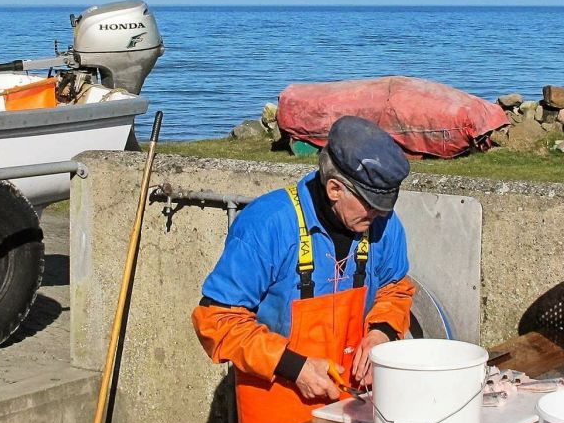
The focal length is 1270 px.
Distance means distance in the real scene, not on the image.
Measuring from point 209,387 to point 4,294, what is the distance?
5.97ft

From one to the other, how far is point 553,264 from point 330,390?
1463 mm

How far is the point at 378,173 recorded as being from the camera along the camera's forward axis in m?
3.98

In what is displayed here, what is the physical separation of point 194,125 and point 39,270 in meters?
25.8

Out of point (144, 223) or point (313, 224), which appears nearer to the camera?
point (313, 224)

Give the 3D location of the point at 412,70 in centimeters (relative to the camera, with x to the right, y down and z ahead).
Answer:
(561, -608, 5447)

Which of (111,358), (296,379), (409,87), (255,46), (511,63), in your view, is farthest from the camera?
(255,46)

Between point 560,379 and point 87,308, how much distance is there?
3.35 m

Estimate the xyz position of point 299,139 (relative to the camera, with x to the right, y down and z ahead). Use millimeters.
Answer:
(277, -1147, 20126)

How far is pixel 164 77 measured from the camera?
4858 centimetres

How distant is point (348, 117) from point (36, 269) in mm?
3962

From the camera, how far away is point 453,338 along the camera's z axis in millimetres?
5534

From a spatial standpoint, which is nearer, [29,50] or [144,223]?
[144,223]

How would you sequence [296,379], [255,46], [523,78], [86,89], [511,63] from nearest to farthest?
[296,379] < [86,89] < [523,78] < [511,63] < [255,46]

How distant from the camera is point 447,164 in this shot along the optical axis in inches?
738

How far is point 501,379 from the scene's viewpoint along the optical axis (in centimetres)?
399

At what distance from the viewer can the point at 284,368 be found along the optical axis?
164 inches

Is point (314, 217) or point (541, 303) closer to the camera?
point (314, 217)

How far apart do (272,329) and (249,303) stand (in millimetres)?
184

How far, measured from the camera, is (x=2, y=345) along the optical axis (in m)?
7.73

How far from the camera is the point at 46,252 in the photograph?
11.0m

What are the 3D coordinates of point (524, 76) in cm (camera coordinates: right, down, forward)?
(980, -545, 5103)

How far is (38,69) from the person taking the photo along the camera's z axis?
540 inches
